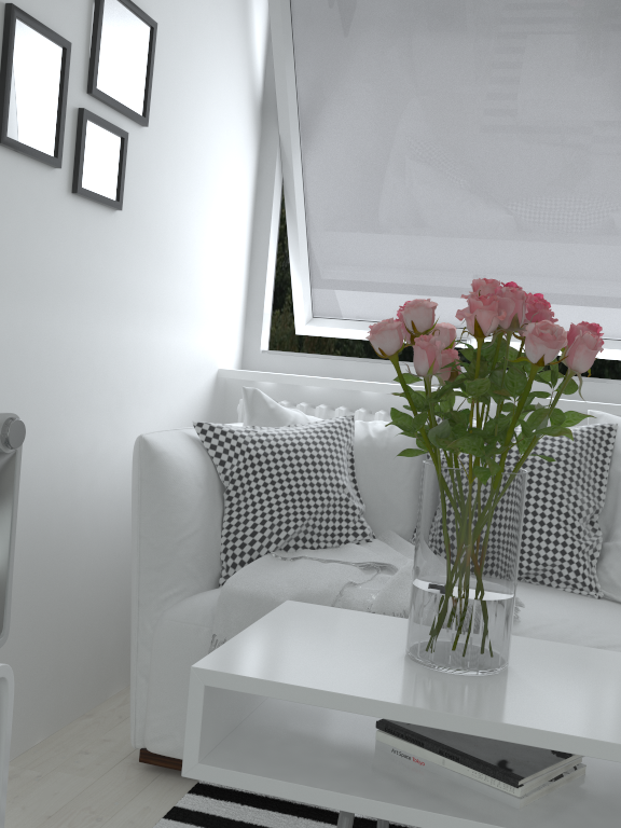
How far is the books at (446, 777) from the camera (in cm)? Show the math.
Opposite edges: (374, 753), (583, 780)
Physical span ~ 32.2 cm
Span in pixels = sqrt((583 - 374)**2 + (780 - 753)**2) = 211 px
Focal length ~ 960 px
Distance from the camera = focal length * physical span / span in pixels = 960 * 32.2 / 211 = 146.5 cm
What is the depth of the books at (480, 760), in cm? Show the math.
Opposite edges: (376, 731), (584, 770)
Physical span ~ 32.5 cm
Span in pixels = sqrt((584 - 376)**2 + (770 - 731)**2) = 212 px
Distance from the camera = focal length * physical span / span in pixels = 960 * 32.5 / 212 = 147.2 cm
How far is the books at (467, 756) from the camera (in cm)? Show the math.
Opposite edges: (376, 725), (581, 762)
Physical span ~ 32.0 cm
Span in pixels = sqrt((581 - 376)**2 + (762 - 725)**2) = 208 px
Distance from the camera = focal length * physical span / span in pixels = 960 * 32.0 / 208 = 147.7 cm
